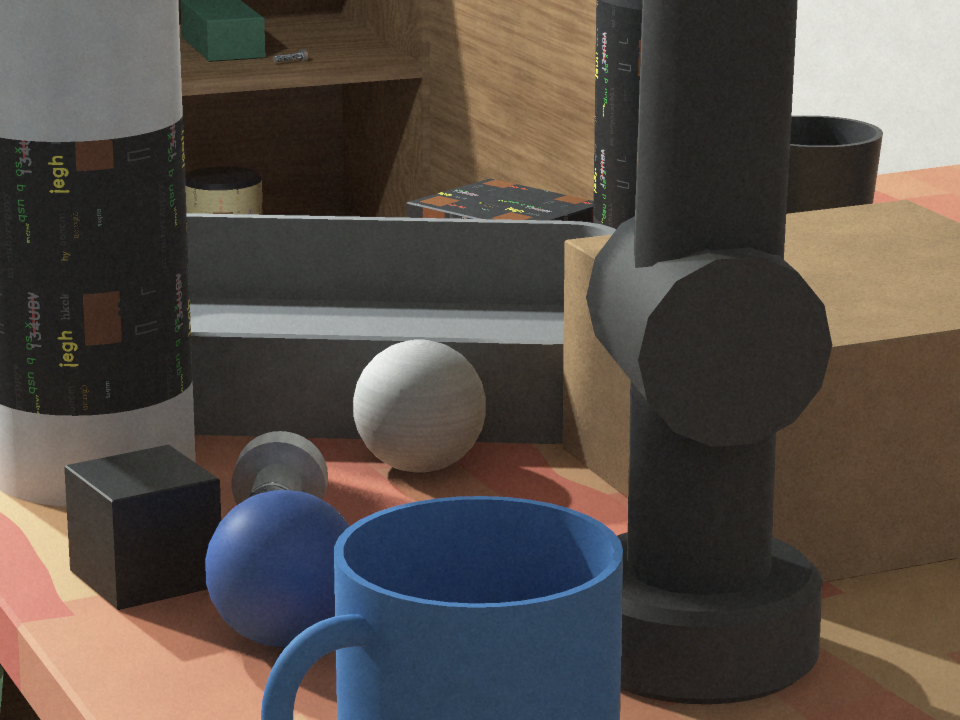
Measured from the camera, the ball at x=419, y=406 is 108.5 cm away.
Of pixel x=510, y=245 and the block at x=141, y=524, the more remote from the camera is pixel x=510, y=245.
Looking at pixel x=105, y=434 and pixel x=210, y=182, the one further back is pixel x=210, y=182.
Of the two, pixel x=602, y=603 and pixel x=80, y=579, the one nearest the camera is pixel x=602, y=603.
Measured from the camera, pixel x=322, y=669 is 93.1 cm away.
From the lens, pixel x=255, y=532 is about 92.3 cm away.
